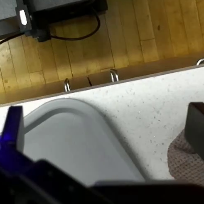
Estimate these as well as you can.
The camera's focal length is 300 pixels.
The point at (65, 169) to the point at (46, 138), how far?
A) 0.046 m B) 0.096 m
A
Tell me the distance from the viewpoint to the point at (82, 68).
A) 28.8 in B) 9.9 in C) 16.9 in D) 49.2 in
D
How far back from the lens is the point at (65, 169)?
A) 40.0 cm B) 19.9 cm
A
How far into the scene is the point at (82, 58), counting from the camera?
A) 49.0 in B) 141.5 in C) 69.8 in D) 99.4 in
A
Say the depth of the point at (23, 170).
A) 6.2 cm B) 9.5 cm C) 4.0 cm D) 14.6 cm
B
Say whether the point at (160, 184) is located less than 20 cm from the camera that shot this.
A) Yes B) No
A
